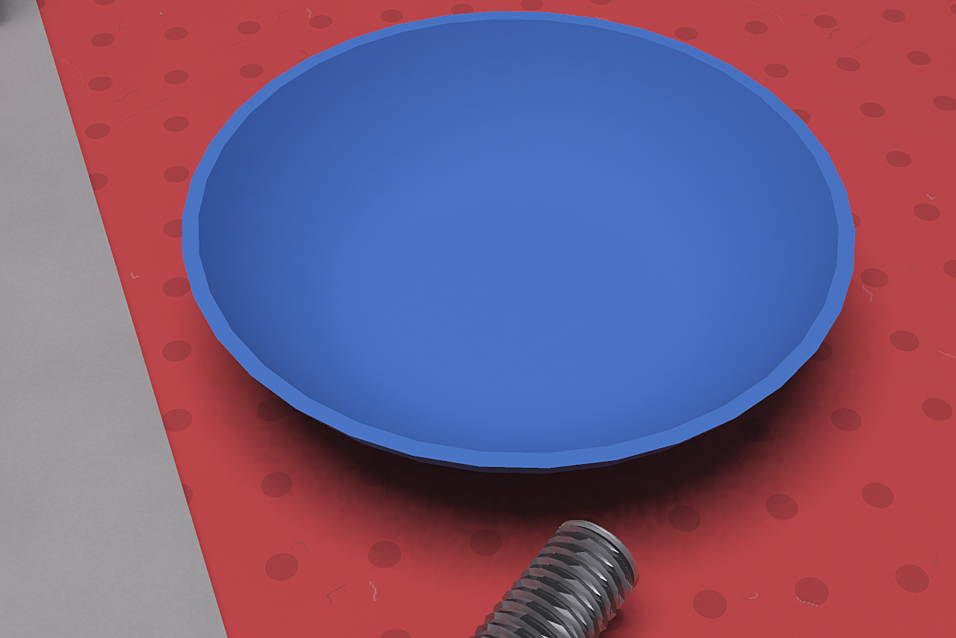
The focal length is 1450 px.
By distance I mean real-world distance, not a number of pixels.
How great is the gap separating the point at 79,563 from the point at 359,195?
9.8 cm

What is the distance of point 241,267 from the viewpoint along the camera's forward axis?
0.273 meters

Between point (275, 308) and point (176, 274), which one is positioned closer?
point (275, 308)

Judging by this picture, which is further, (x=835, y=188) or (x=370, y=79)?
(x=370, y=79)

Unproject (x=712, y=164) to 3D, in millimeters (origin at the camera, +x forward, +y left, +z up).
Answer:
(299, -48, 32)

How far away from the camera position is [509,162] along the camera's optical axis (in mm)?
312

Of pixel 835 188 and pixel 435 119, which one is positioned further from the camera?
pixel 435 119

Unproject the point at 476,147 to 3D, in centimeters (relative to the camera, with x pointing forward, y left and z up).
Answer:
(31.3, 0.0, 3.7)

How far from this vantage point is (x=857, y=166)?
321 mm

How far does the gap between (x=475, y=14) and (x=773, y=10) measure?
0.297ft

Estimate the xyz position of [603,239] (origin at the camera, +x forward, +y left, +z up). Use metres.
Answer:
(0.299, -0.026, 0.016)

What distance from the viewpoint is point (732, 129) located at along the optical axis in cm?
29.7

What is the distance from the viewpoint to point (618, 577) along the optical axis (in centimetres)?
22.9

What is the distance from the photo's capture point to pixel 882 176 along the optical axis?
0.319 meters

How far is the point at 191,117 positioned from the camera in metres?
0.333

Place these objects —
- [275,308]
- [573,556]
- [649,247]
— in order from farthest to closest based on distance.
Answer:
[649,247]
[275,308]
[573,556]

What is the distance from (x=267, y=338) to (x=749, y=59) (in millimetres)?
150

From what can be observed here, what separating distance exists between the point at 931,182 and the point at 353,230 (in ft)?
0.417

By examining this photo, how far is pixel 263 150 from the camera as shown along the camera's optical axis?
29.0cm

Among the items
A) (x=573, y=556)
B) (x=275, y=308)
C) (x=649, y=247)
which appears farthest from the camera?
(x=649, y=247)

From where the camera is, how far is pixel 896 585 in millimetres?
246

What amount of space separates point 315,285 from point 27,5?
0.132 m

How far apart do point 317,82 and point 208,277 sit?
61 mm
